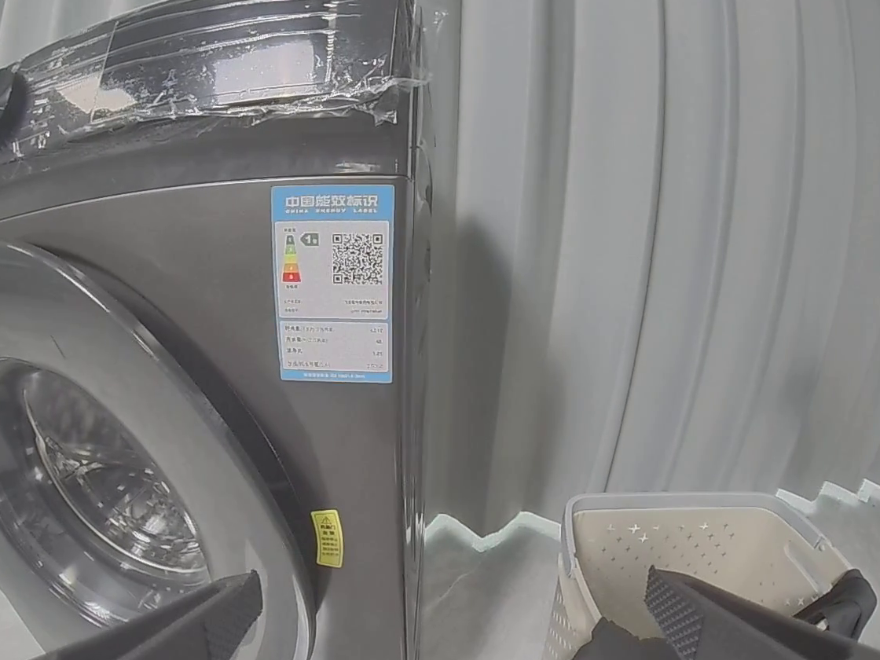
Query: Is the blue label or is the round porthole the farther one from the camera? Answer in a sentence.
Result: My answer is the round porthole.
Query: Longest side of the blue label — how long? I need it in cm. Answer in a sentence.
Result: It comes to about 11.0 cm.
